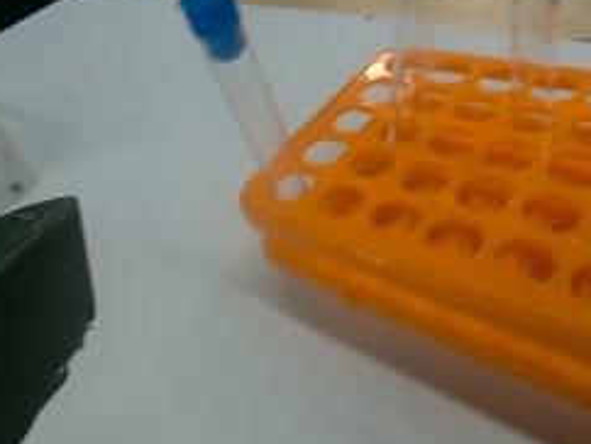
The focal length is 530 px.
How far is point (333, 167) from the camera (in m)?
0.208
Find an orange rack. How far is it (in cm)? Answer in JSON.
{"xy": [450, 225], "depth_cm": 17.6}
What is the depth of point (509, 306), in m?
0.151
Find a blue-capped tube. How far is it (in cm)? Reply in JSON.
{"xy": [208, 3], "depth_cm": 15.2}
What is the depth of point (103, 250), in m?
0.280
